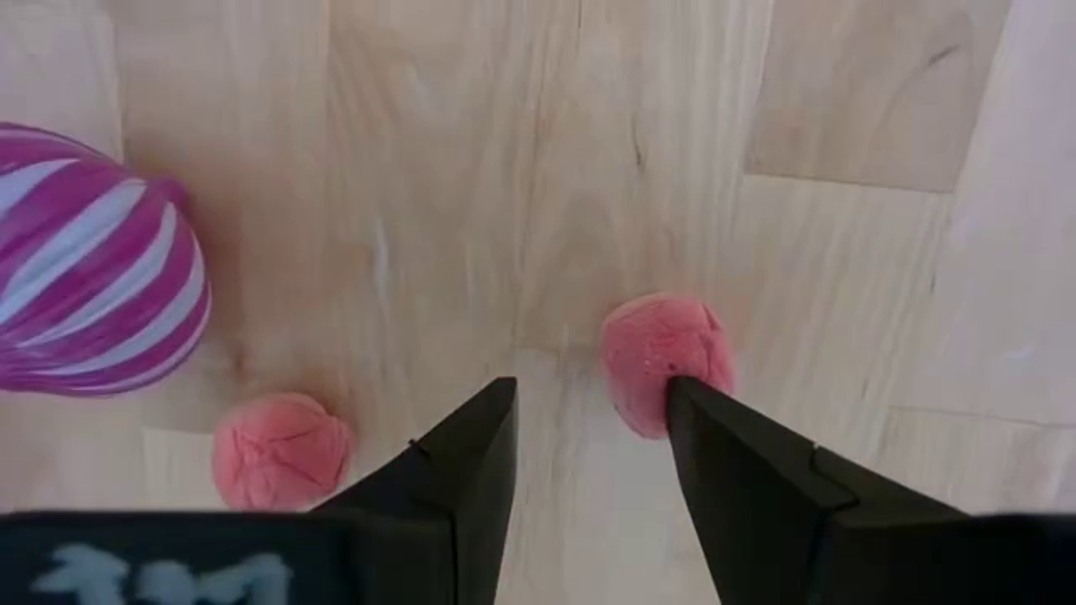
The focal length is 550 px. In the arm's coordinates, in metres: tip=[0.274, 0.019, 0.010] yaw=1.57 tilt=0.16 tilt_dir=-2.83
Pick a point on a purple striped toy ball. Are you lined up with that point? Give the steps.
Purple striped toy ball: at (103, 268)
Going straight down, the gripper lands at: (588, 360)
Offset right in the picture: about -0.081 m
Offset up in the picture: about 0.028 m
Picture right, in the arm's axes = (cos(yaw), sin(yaw)) = (cos(1.57), sin(1.57)) = (0.001, 1.000)
Picture up, in the arm's axes = (-sin(yaw), cos(yaw)) = (-1.000, 0.001)
Move = offset right * picture right + offset up * picture up = -0.081 * (0.001, 1.000) + 0.028 * (-1.000, 0.001) = (-0.028, -0.081) m
Goal = tip + move = (0.274, 0.019) + (-0.028, -0.081) = (0.246, -0.062) m
Distance to move = sqrt((-0.028)^2 + (-0.081)^2) = 0.086 m
Lined up (within 0.02 m)? 0.086 >= 0.02, so no
